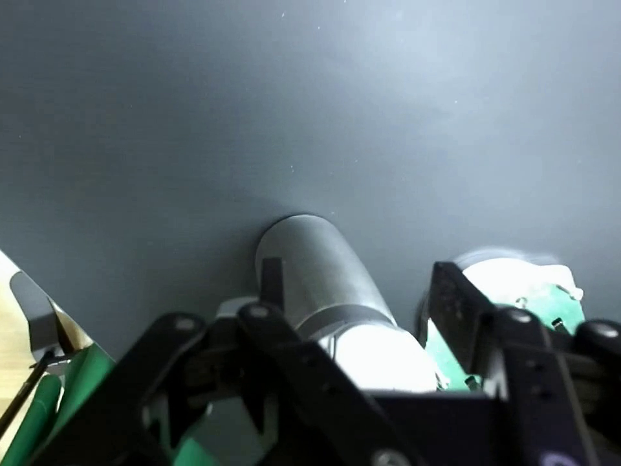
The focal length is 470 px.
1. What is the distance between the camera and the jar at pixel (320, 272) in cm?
34.4 cm
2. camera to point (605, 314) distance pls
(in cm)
57.3 cm
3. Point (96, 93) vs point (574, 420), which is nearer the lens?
point (574, 420)
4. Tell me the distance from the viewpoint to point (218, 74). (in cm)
42.8 cm
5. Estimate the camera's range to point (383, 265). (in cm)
50.9 cm
